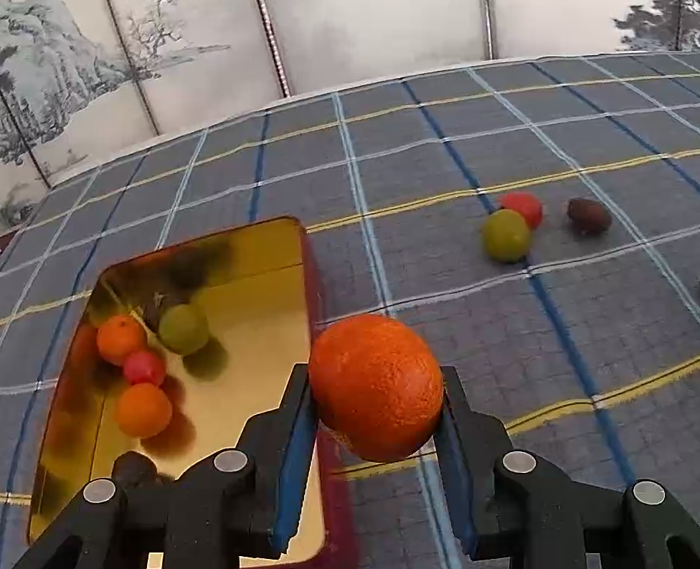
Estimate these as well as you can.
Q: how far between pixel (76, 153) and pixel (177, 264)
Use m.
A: 1.21 m
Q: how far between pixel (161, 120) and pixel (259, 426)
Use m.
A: 1.28 m
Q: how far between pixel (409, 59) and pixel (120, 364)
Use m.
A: 0.90 m
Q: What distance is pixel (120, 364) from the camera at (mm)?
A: 287 mm
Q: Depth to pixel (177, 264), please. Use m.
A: 0.33 m
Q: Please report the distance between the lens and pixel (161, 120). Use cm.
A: 114 cm
